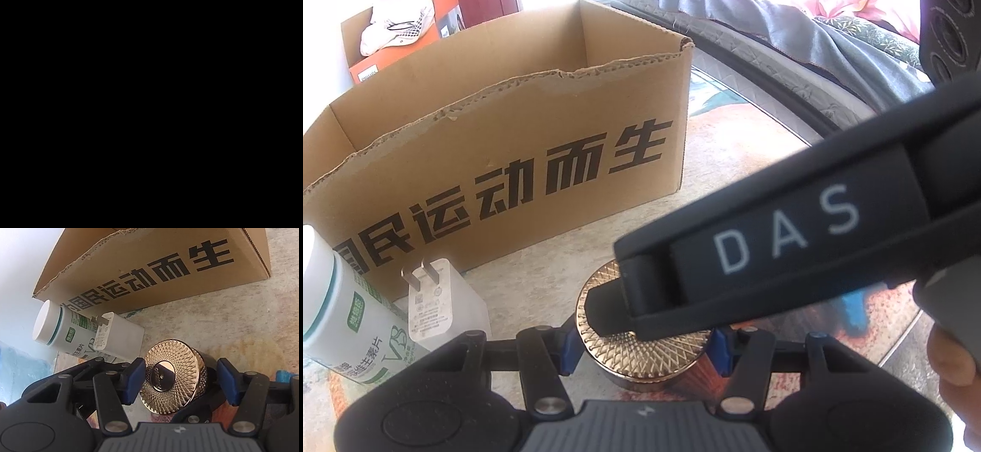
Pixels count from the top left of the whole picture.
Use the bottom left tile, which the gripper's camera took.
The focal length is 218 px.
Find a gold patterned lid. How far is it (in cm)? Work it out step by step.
Pixel: (173, 378)
Opposite edges: (169, 414), (179, 341)
Apparent size = √((179 − 169)² + (414 − 341)²) = 74 px
Real size ≈ 4.8 cm
Distance from the camera = focal length × real size / apparent size = 218 × 4.8 / 74 = 14.1 cm
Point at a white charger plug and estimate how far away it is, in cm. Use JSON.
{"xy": [119, 335], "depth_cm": 22.5}
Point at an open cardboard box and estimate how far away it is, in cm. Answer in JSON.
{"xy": [162, 251], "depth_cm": 15.8}
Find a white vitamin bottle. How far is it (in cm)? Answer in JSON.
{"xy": [61, 329], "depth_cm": 21.3}
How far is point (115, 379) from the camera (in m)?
0.097
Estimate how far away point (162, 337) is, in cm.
23.4
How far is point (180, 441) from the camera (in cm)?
5.2
